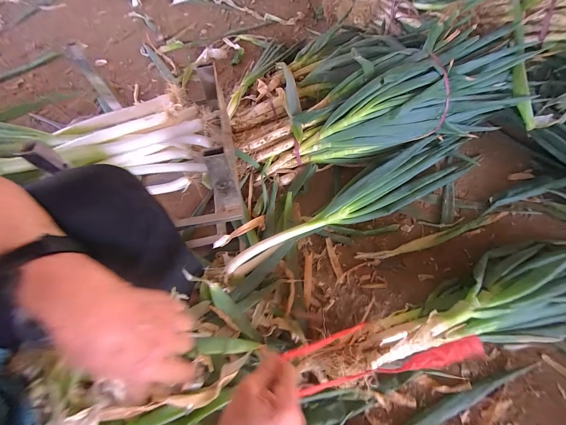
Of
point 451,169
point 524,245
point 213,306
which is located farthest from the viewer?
point 451,169

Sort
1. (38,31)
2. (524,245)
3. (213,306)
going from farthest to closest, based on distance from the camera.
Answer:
(38,31) > (524,245) > (213,306)

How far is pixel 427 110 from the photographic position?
0.698 metres

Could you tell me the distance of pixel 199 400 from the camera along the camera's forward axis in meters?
0.409

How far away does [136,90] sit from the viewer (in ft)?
3.497

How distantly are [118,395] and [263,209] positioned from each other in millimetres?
522

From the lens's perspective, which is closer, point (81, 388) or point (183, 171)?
point (81, 388)

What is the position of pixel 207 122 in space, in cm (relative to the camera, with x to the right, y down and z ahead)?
(-16.4, -19.7, 53.3)

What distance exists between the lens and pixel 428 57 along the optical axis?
698mm

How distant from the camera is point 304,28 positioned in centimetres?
122.8

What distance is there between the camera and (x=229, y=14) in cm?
134.1

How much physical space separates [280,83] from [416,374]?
3.143 feet

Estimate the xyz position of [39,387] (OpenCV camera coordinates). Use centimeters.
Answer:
(-35.1, 25.2, 35.2)

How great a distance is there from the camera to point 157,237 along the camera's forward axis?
1.124 feet

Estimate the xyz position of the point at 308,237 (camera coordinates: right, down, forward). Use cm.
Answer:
(7.5, 7.4, 71.4)

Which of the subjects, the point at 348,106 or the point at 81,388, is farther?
the point at 348,106

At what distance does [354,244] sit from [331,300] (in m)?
0.175

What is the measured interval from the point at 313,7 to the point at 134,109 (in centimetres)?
125.7

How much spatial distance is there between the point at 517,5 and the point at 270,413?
120.4 centimetres

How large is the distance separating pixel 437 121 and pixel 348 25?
613 millimetres

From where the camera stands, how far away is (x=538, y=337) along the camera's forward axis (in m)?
0.573

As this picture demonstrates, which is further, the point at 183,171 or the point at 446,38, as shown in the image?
the point at 446,38

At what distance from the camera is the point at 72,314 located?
0.651ft
